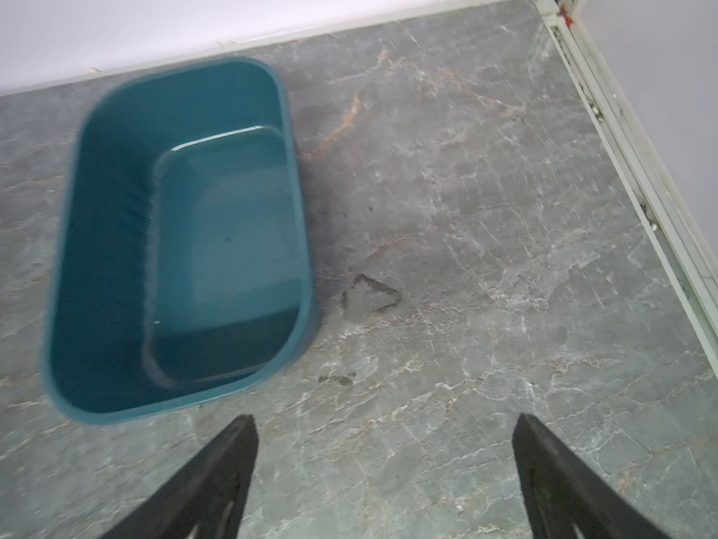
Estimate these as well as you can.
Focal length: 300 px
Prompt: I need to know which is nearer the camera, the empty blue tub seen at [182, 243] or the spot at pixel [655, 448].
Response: The spot at pixel [655, 448], by the look of it.

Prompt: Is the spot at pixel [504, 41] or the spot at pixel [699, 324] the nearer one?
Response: The spot at pixel [699, 324] is the nearer one.

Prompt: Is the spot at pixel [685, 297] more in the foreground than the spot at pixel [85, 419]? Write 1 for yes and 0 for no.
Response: 0

